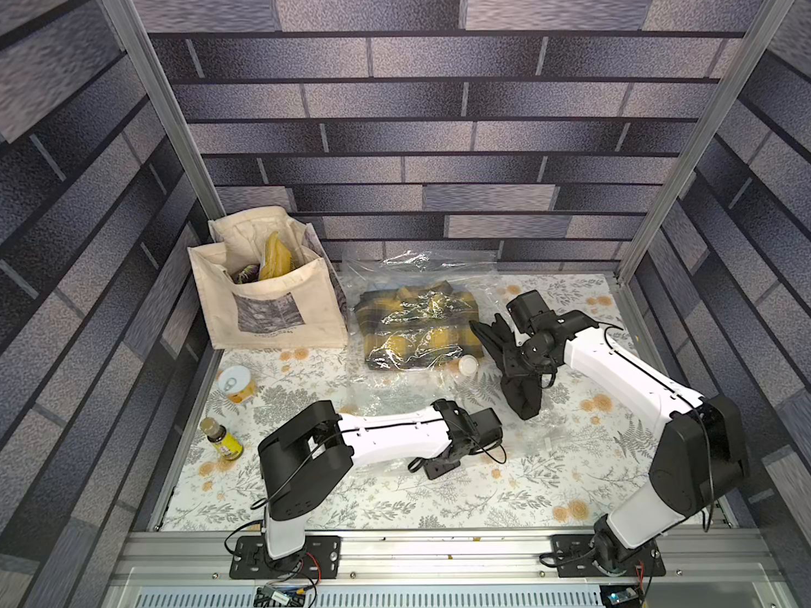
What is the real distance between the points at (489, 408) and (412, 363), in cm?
33.2
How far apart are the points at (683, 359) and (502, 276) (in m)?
0.521
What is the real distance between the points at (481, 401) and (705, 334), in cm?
54.1
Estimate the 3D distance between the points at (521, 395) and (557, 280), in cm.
51.5
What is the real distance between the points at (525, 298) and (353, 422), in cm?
37.8
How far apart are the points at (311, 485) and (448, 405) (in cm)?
25.7
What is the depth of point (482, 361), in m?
1.039
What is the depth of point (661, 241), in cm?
109.7
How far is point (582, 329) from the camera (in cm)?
60.8
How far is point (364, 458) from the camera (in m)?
0.497
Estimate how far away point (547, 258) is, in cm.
124.0
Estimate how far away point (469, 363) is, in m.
1.010
